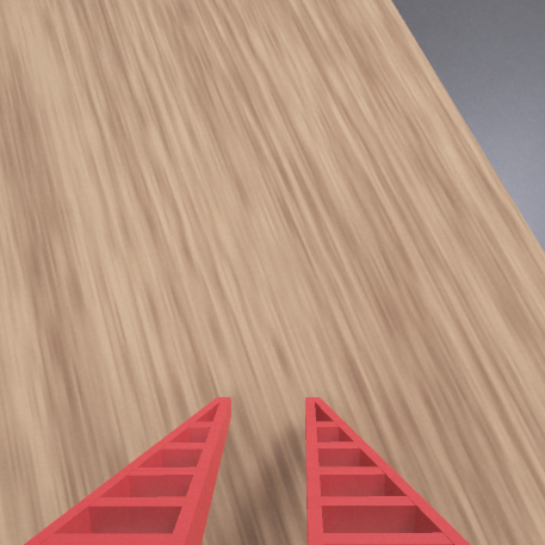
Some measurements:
### does the gripper's pointing line pass within 3.2 cm of the surface at (87, 340)
no

### Work out how far the surface at (87, 340) is from the camera's viewpoint. Use centimetres.
approximately 17 cm

### how much up/down does the arm need to go, in the tool frame, to face the surface at (271, 48) straight on
Use centimetres.
up: 12 cm

### If I'm looking through this camera, how far away is the surface at (271, 48) (centimetres)?
approximately 21 cm

